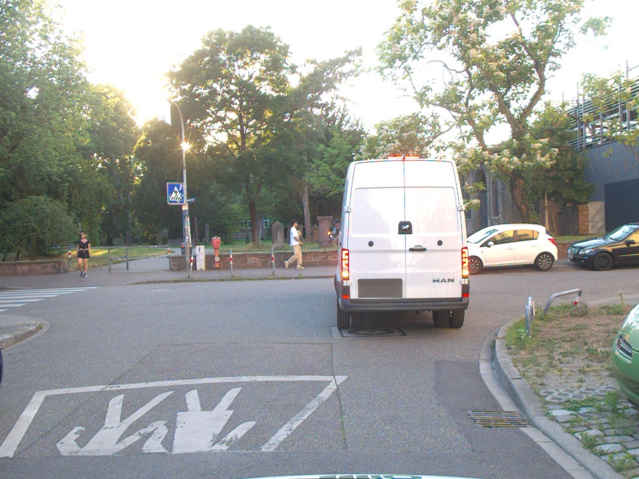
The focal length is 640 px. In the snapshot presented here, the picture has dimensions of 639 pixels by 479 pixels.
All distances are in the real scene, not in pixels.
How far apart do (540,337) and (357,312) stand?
2947 mm

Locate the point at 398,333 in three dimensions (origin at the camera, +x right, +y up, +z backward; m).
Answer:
(1.21, -1.37, -9.83)

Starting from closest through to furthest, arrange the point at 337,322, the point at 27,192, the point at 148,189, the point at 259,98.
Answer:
the point at 337,322 < the point at 27,192 < the point at 259,98 < the point at 148,189

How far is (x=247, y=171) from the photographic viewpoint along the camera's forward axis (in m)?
40.4

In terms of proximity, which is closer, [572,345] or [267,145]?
[572,345]

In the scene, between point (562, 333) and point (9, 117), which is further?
point (9, 117)

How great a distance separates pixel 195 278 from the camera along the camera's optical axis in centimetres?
2321

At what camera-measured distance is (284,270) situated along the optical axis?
81.2ft

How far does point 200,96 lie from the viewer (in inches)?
1606

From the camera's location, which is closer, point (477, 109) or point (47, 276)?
point (477, 109)

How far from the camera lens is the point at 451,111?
79.7 ft

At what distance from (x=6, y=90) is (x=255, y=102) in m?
16.1

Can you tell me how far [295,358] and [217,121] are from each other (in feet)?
115

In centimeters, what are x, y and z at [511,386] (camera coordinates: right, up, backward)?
(199, -145, -662)

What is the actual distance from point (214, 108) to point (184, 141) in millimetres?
2821

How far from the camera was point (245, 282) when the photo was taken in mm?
21223

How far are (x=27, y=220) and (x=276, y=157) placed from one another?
54.8 ft

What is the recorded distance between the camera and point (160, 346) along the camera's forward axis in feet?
29.9

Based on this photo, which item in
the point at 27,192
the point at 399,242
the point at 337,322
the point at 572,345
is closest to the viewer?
the point at 572,345

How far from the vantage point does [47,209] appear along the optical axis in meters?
27.1

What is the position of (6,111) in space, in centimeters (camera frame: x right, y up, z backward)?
(-1377, 538, -2875)

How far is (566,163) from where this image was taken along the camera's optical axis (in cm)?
3349

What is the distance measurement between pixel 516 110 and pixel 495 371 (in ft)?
75.3
